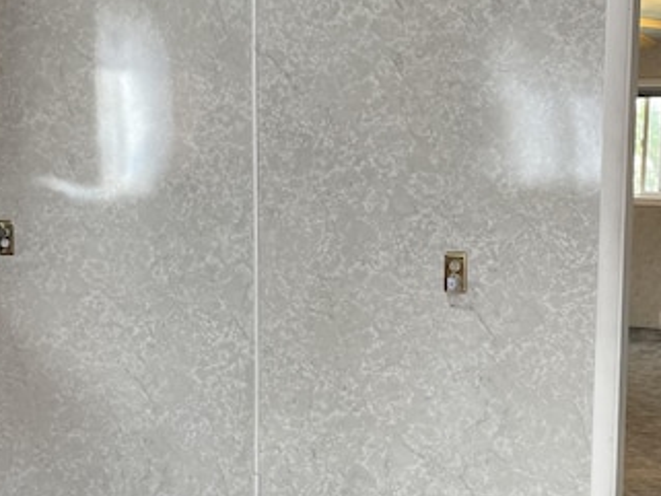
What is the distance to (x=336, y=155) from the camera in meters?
3.30

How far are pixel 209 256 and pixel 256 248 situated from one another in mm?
186

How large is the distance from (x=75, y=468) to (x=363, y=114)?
169 centimetres

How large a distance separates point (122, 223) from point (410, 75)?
116cm

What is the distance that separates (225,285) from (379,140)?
727mm

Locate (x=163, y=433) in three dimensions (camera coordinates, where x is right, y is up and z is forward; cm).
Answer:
(-57, -64, 367)

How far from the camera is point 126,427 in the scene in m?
3.74

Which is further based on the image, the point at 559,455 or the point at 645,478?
the point at 645,478

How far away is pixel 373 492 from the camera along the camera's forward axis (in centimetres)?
334

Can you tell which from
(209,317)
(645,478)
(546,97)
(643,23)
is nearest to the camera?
(546,97)

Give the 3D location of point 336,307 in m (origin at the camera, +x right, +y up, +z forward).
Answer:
(0.02, -0.19, 3.35)

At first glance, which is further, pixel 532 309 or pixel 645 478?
pixel 645 478

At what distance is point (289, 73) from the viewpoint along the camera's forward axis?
335 centimetres

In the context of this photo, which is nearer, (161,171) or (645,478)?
(161,171)

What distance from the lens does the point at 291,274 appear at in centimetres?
340

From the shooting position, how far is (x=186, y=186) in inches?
140

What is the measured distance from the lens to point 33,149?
3.80 m

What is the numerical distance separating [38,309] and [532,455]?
1857 mm

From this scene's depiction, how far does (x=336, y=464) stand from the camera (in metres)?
3.39

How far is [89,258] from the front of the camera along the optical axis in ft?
12.3

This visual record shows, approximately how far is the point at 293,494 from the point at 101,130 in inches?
55.0

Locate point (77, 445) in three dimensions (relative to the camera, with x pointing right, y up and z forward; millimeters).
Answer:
(-906, -711, 3845)

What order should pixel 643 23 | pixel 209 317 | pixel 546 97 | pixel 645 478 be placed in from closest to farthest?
pixel 546 97, pixel 209 317, pixel 645 478, pixel 643 23
